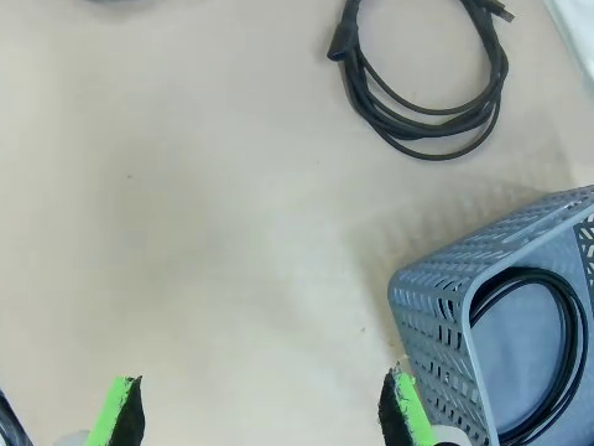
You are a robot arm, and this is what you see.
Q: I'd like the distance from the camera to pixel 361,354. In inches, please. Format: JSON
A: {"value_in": 12.9}
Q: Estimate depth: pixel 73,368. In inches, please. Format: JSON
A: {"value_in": 11.3}
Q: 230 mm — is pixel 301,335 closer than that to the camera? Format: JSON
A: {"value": false}
